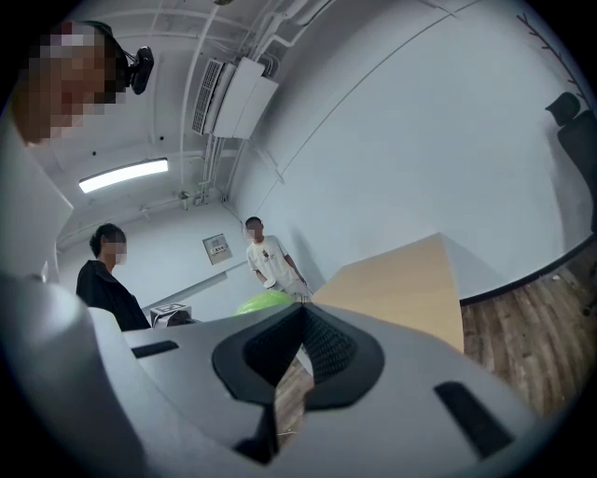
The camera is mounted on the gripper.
When the point at 366,265 and the point at 255,185 are compared by camera distance, the farther is the point at 255,185.
When the point at 360,201 and the point at 320,201 are compared by camera distance, the farther is the point at 320,201.
When the point at 232,307 and the point at 324,119 are compared by camera distance, the farther is the point at 232,307.
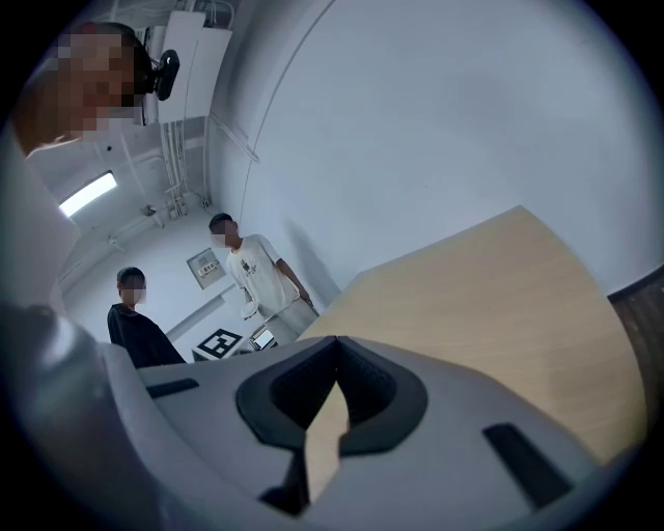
When the point at 388,253 and the point at 201,176 are compared by camera distance, the farther is the point at 201,176.
When the point at 213,273 and the point at 410,163 are compared by camera distance, the farther is the point at 213,273.
When the point at 460,290 and the point at 311,234 are compared by camera distance, the farther is the point at 311,234.
